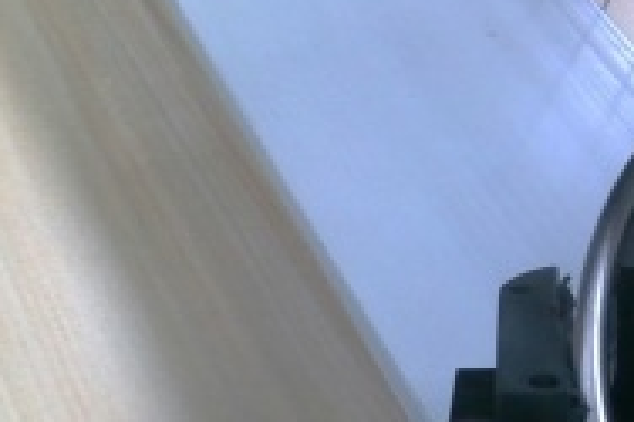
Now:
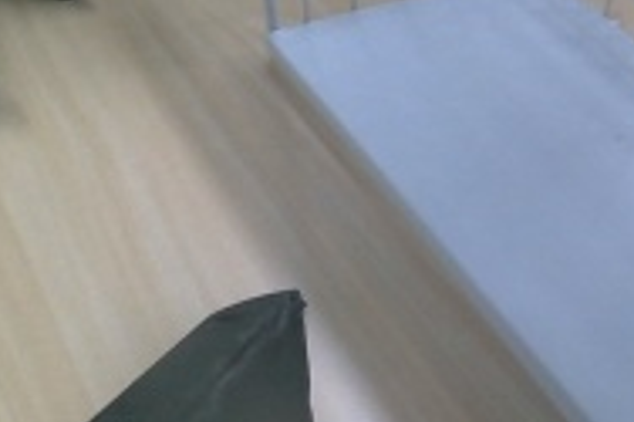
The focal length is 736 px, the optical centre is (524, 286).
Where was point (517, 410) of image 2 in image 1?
[317, 334]
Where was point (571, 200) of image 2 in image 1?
[422, 97]
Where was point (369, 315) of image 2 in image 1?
[149, 200]
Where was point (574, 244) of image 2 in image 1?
[417, 148]
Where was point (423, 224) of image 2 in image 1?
[233, 97]
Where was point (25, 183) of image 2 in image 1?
out of view
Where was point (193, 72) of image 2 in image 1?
out of view
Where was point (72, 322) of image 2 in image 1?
out of view
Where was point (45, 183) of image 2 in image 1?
out of view
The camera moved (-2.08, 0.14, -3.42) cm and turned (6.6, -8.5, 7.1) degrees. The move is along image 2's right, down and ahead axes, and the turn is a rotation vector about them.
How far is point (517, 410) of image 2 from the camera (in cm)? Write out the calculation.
Match in image 1: (317, 334)
Lens distortion: small
Corrected for the turn = (317, 334) rotated by (-6.6, 8.5, -7.1) degrees = (441, 436)
Disparity in x = 441 − 517 = -76 px
Pixels from centre = 441 − 524 = -83 px
Depth = (focal length × move right − pixels from centre × move ahead) / disparity = (736 × (-2.08) − (-83) × (-3.42)) / (-76) = (-1530.88 − 283.86) / (-76) = -1814.74 / (-76) = 23.9 cm
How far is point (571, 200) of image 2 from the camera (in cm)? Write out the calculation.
Match in image 1: (422, 97)
Lens distortion: small
Corrected for the turn = (422, 97) rotated by (-6.6, 8.5, -7.1) degrees = (516, 194)
Disparity in x = 516 − 571 = -55 px
Pixels from centre = 516 − 524 = -8 px
Depth = (focal length × move right − pixels from centre × move ahead) / disparity = (736 × (-2.08) − (-8) × (-3.42)) / (-55) = (-1530.88 − 27.36) / (-55) = -1558.24 / (-55) = 28.3 cm
